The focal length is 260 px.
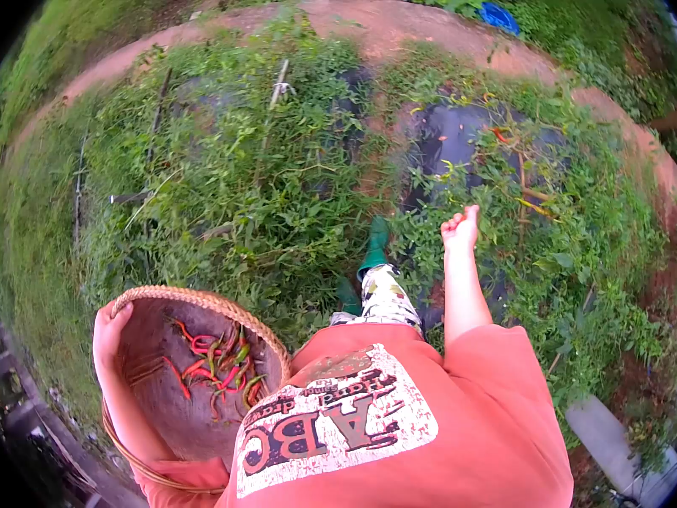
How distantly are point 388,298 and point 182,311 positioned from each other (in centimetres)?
51.2

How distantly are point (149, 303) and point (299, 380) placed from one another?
1.128 feet

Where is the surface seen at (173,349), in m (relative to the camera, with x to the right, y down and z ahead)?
(-0.382, 0.219, 0.483)

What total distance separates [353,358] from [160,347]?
1.505 ft

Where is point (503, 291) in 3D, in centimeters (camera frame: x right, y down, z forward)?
(72.2, 16.9, 97.4)

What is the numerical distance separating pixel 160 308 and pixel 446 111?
1.204m

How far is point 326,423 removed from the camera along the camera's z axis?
21.0cm

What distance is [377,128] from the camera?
3.531ft

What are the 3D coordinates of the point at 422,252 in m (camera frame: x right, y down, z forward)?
(0.265, -0.006, 0.792)

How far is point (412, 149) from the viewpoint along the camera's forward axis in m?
1.070

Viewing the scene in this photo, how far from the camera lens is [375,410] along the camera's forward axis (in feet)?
0.708

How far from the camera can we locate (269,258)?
64.7 centimetres

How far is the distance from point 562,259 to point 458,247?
0.207m

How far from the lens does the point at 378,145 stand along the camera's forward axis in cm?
108.3

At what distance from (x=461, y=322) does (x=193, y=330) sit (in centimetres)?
52.3

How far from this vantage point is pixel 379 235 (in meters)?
1.155

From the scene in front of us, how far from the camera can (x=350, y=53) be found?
955 mm

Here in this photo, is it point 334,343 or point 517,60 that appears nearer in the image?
point 334,343

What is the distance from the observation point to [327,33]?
92.1cm
